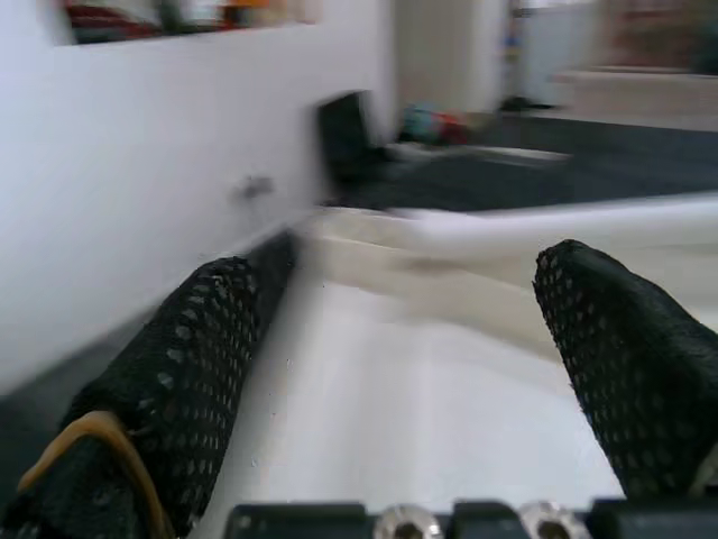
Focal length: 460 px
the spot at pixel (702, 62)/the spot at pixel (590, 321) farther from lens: spot at pixel (702, 62)
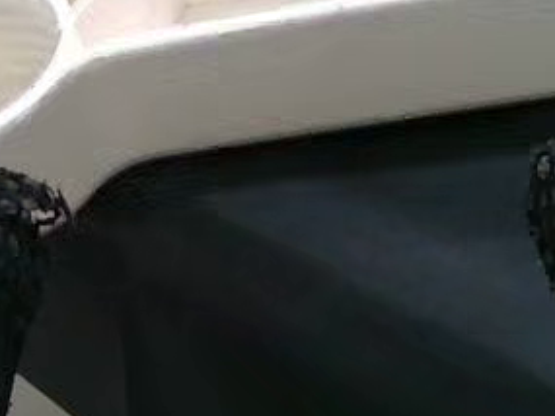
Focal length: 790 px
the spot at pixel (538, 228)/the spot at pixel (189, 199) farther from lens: spot at pixel (189, 199)
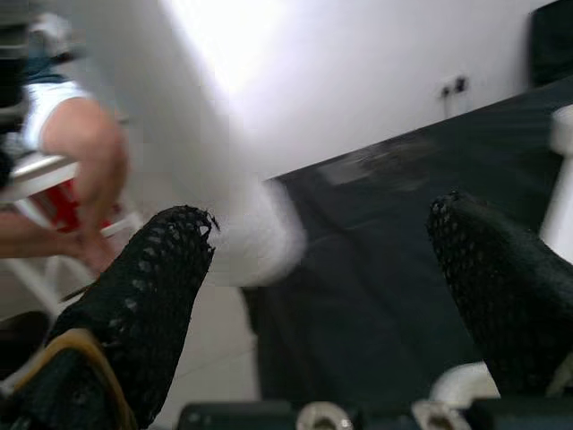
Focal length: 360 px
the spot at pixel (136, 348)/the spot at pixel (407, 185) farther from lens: spot at pixel (407, 185)
